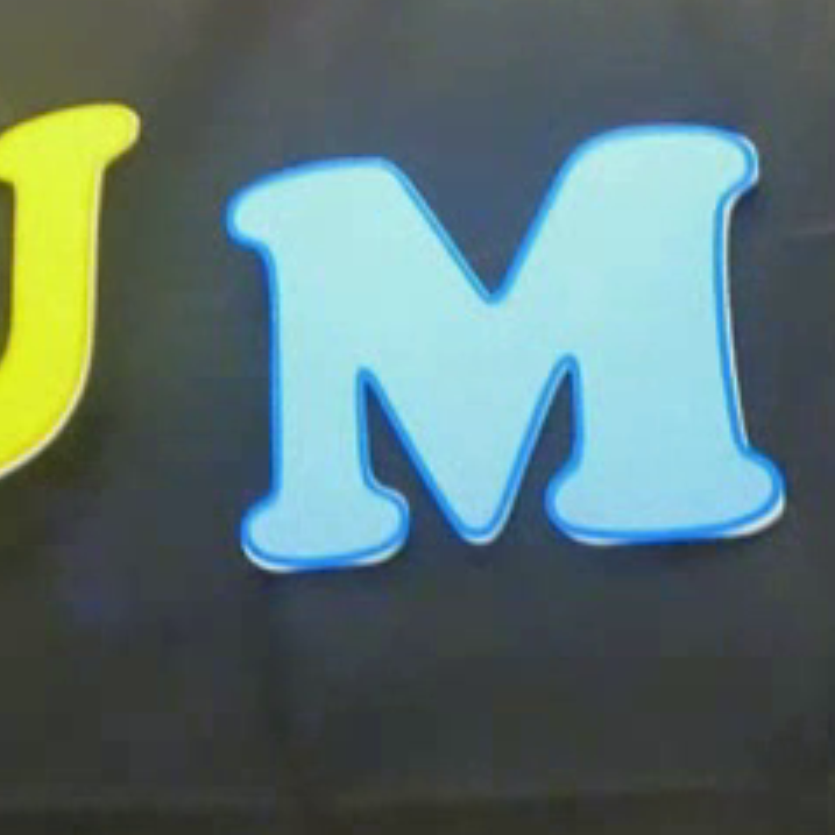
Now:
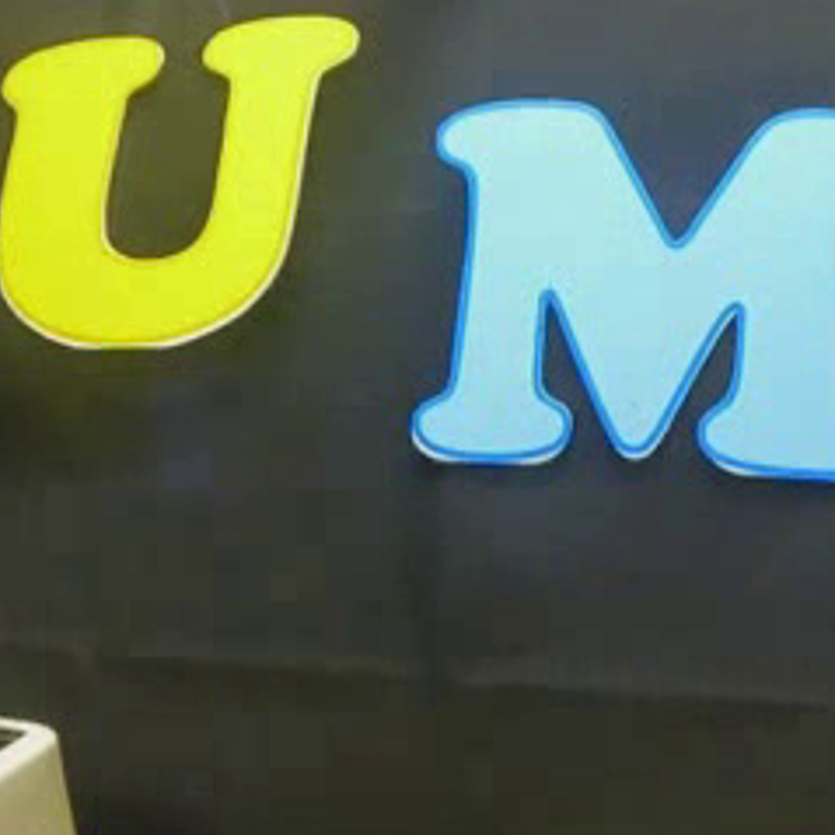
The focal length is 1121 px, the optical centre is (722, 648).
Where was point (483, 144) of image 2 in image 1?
[276, 219]
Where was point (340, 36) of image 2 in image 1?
[121, 124]
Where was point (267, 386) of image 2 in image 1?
[93, 508]
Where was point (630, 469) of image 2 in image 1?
[478, 554]
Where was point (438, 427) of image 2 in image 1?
[269, 534]
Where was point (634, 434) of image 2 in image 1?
[476, 515]
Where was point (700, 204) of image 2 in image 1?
[515, 251]
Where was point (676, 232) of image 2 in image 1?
[492, 285]
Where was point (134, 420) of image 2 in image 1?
out of view
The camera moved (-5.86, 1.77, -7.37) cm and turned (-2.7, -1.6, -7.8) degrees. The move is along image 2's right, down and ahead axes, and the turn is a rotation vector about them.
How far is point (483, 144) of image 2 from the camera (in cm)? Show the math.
In image 1: (276, 219)
Lens distortion: too large to triangulate
Depth ≈ 72.7 cm
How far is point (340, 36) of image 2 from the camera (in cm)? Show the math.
In image 1: (121, 124)
Lens distortion: too large to triangulate
Depth ≈ 70.2 cm
